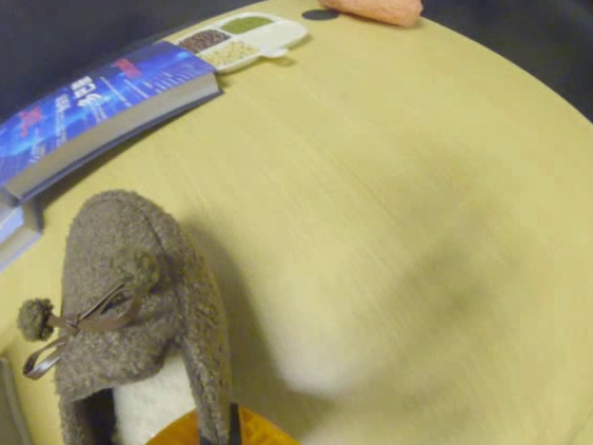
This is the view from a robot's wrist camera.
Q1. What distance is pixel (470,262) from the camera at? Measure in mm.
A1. Pixel (470,262) appears at a camera distance of 215 millimetres.

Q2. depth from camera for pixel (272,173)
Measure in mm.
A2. Pixel (272,173) is at a depth of 281 millimetres.

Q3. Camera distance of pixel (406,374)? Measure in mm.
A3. From the viewpoint of this photo, pixel (406,374) is 182 millimetres away.

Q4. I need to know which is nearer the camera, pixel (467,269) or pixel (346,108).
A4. Of pixel (467,269) and pixel (346,108), the one in front from the camera's view is pixel (467,269).

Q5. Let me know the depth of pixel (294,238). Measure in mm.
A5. The distance between the camera and pixel (294,238) comes out to 244 millimetres.

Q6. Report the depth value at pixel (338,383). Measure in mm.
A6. The z-distance from the camera to pixel (338,383) is 184 millimetres.

